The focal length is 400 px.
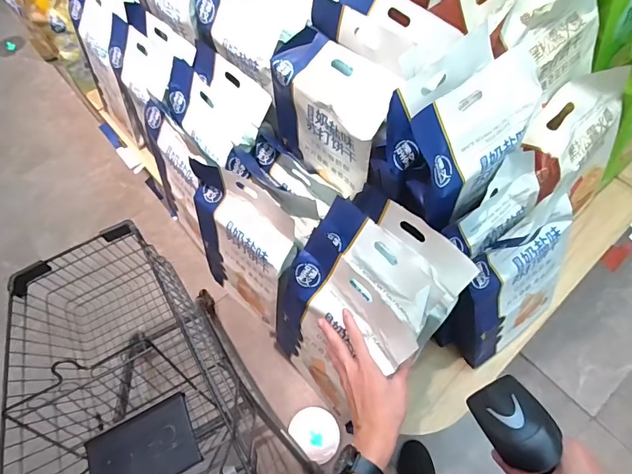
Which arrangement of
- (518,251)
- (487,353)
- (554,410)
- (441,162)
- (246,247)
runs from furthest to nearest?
(554,410)
(487,353)
(246,247)
(518,251)
(441,162)

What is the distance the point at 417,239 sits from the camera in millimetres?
575

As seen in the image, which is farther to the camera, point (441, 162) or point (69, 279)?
point (69, 279)

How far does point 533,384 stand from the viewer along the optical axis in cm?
142.1

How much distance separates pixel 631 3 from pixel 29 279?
137.0 cm

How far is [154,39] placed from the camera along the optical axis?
2.732 feet

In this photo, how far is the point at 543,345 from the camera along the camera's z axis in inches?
55.00

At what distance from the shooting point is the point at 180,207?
90.0 cm

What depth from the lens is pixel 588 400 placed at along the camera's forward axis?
53.38 inches

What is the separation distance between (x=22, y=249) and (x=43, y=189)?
0.30 meters

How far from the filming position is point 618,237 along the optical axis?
879 millimetres

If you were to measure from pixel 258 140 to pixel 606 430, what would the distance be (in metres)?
1.46

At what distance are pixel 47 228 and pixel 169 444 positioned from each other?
148.8 centimetres

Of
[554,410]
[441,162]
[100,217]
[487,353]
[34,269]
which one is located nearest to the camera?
[441,162]

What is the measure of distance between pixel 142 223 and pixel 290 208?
1.30 m

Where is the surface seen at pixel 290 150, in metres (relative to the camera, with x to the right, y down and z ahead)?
(-0.047, -0.158, 0.742)

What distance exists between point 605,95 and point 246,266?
2.330 ft

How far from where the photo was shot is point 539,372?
1399mm

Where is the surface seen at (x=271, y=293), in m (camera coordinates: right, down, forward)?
(-0.079, 0.101, 0.717)

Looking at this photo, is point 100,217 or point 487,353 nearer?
point 487,353

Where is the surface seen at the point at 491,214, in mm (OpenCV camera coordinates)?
(270, -35, 624)

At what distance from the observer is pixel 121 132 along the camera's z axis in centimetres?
112.9

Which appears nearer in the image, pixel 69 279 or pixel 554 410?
pixel 69 279
